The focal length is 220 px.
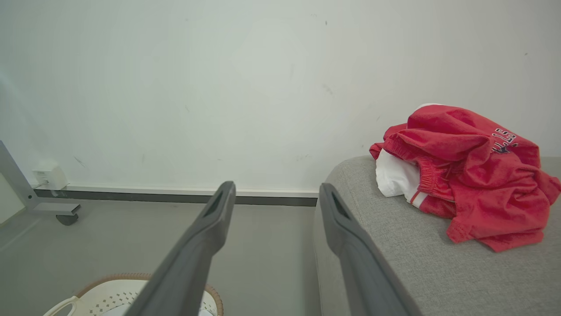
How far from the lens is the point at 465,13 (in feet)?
1.620

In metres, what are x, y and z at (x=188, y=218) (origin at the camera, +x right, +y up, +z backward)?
(-0.338, -0.165, -0.791)

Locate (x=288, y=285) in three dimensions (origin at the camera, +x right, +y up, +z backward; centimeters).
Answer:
(2.4, -29.9, -56.9)

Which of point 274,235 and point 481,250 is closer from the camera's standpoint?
point 481,250

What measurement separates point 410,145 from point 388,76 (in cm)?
38.1

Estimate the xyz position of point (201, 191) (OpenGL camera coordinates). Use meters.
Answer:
(-0.299, -0.064, -0.821)

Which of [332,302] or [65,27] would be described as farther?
[65,27]

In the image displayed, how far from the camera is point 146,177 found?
81.0 cm

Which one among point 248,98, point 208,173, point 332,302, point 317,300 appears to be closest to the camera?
point 332,302

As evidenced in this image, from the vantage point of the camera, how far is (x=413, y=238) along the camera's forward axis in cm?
25.8

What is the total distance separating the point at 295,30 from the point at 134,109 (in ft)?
1.796

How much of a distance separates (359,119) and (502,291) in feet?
1.791

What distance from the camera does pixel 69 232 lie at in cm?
72.7

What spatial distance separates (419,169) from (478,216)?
96 millimetres

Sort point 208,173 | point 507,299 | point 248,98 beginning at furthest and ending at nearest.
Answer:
point 208,173
point 248,98
point 507,299

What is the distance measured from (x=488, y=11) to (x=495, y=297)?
0.680 meters

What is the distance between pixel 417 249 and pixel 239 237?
1.856 feet

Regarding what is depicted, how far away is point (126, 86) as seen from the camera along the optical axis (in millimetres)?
639

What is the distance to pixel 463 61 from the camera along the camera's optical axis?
549 millimetres

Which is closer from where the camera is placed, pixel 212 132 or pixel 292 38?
pixel 292 38

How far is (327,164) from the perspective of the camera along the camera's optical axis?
744 millimetres

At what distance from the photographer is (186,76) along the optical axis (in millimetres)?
616

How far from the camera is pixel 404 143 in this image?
0.312 metres
